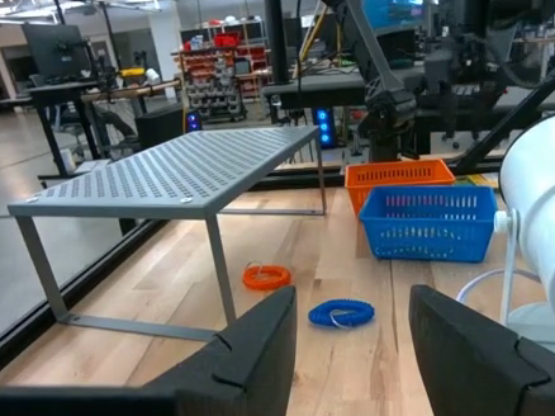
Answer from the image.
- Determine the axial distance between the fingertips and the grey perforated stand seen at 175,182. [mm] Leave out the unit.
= 289
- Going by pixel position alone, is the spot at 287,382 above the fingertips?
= no
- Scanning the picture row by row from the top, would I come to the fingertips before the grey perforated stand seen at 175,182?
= no
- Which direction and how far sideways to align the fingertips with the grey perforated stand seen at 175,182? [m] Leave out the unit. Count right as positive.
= -0.149
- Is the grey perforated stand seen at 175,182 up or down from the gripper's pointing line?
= down
